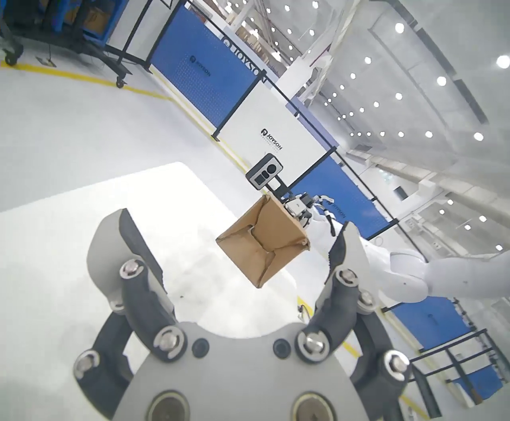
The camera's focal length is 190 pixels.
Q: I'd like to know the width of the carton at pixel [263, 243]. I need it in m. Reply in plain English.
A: Width-wise, the carton at pixel [263, 243] comes in at 0.09m.
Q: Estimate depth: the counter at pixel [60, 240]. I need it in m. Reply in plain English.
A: From where the picture was taken, the counter at pixel [60, 240] is about 0.25m away.
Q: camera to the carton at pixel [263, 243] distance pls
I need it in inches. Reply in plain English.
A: The depth of the carton at pixel [263, 243] is 9in.
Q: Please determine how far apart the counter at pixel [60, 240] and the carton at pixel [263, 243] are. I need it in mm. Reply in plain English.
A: The actual distance between the counter at pixel [60, 240] and the carton at pixel [263, 243] is close to 281mm.
